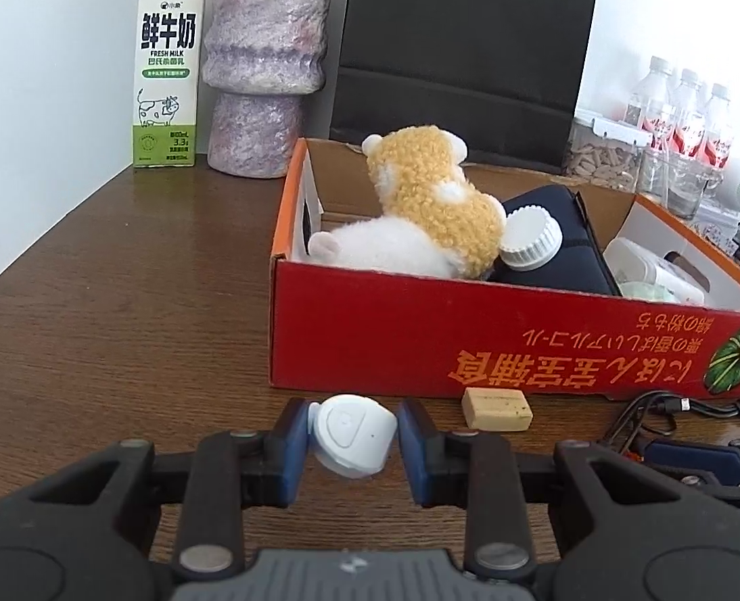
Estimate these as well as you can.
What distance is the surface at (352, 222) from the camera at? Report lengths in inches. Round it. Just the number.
17
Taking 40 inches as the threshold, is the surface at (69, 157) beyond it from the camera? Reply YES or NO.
NO
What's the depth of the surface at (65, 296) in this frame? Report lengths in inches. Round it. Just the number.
11
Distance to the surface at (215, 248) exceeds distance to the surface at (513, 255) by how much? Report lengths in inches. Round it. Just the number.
3
